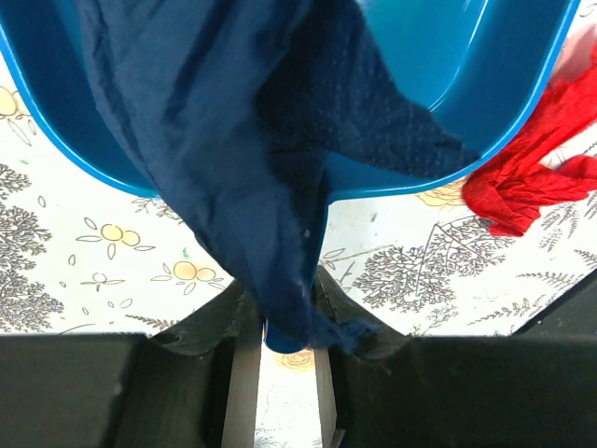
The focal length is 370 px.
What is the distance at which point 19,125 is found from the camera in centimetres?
12.5

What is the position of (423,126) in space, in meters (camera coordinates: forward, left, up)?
(0.097, -0.035, 0.027)

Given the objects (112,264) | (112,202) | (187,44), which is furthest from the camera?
(112,264)

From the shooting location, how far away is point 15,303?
0.602 feet

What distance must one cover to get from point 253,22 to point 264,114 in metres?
0.021

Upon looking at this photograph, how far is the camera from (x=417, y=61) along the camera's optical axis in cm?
10.2

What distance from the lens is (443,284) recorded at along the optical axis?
0.619 feet

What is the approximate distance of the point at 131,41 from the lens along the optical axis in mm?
83

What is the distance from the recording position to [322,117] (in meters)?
0.096

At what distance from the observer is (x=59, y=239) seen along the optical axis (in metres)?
0.158

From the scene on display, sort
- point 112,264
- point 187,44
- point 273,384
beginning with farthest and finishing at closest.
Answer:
point 273,384 → point 112,264 → point 187,44

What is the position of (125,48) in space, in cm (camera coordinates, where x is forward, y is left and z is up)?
(8.4, 3.8, 4.2)

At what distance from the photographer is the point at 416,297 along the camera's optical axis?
19.5 centimetres

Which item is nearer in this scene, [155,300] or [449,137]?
[449,137]

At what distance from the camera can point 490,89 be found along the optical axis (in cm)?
9.1

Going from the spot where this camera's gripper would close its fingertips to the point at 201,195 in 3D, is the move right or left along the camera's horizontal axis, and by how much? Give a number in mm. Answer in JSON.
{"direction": "left", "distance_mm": 21}

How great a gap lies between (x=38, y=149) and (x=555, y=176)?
0.624ft

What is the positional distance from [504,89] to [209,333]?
8.9cm

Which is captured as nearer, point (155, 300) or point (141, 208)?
point (141, 208)

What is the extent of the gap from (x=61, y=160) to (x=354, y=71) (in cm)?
11.0

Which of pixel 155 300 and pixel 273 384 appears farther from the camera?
pixel 273 384

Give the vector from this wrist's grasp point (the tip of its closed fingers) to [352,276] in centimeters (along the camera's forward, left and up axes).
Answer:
(3.2, -3.2, -0.6)

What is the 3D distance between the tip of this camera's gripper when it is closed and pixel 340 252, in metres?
0.033

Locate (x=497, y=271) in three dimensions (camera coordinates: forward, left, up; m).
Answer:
(0.184, -0.105, -0.022)

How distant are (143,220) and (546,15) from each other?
5.74 inches

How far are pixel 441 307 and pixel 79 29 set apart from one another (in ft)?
0.650

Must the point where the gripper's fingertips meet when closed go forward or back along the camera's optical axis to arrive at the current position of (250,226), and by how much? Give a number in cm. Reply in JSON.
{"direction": "back", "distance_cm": 5.3}
